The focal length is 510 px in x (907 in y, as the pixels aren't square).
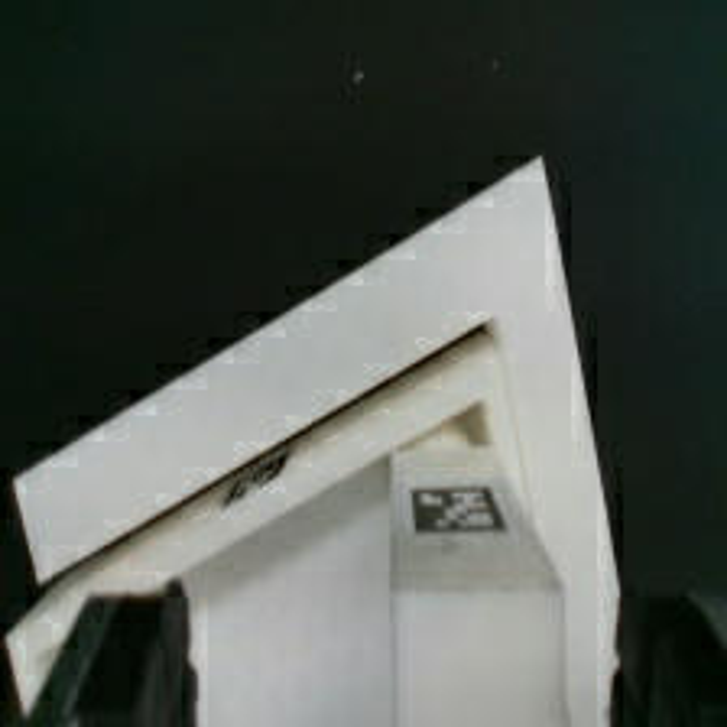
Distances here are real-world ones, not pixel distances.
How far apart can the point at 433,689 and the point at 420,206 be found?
102mm

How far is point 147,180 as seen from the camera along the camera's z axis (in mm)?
178

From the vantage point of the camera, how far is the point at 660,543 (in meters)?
0.176

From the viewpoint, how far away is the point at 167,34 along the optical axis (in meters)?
0.174

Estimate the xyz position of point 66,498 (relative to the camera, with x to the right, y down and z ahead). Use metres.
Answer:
(-0.093, 0.024, 0.158)

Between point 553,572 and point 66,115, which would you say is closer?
point 553,572

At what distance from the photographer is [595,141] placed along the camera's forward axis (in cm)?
16.7

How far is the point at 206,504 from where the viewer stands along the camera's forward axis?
0.158 meters

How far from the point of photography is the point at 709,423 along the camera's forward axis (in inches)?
6.77

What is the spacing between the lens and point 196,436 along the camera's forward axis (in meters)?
0.152

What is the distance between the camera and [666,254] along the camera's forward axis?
0.169m

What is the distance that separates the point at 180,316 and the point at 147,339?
13mm

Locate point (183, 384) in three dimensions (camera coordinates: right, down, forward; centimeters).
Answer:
(-5.5, 0.4, 15.3)

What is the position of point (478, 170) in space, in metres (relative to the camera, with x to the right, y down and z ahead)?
(0.036, -0.035, 0.170)

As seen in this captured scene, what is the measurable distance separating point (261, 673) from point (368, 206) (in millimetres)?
101

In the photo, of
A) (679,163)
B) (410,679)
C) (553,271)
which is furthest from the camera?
(679,163)

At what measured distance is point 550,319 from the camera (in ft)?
0.471

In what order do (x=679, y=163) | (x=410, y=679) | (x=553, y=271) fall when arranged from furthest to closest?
(x=679, y=163), (x=553, y=271), (x=410, y=679)

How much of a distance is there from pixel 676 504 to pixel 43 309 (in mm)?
224

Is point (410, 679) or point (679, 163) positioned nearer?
point (410, 679)

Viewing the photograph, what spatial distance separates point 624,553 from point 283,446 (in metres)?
0.118

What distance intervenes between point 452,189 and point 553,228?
39 millimetres

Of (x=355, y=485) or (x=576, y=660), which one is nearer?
(x=576, y=660)
